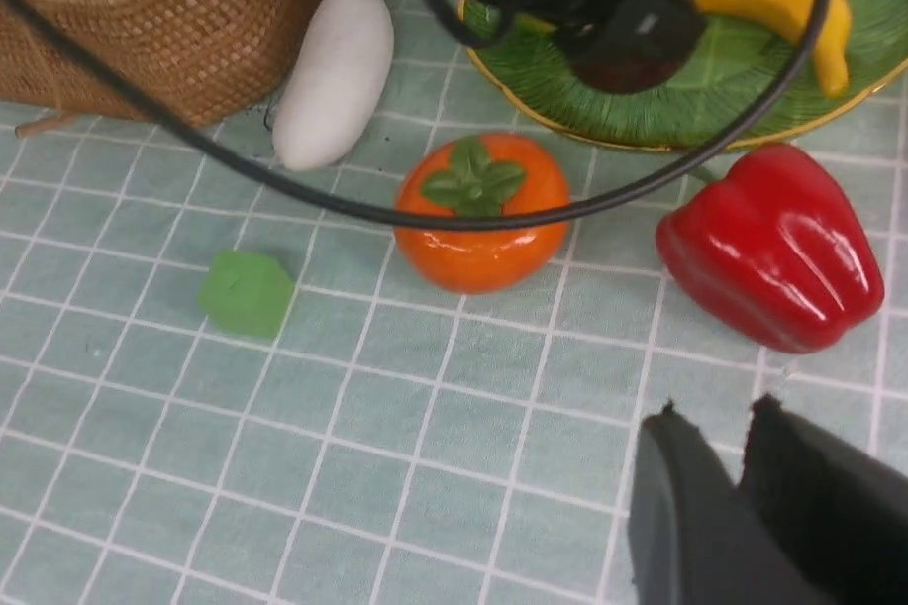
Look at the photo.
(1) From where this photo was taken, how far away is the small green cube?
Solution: 47.5 centimetres
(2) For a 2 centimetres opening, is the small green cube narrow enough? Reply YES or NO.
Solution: NO
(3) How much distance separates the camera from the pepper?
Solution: 37.6 centimetres
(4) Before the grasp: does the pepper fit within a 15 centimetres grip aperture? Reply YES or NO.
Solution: YES
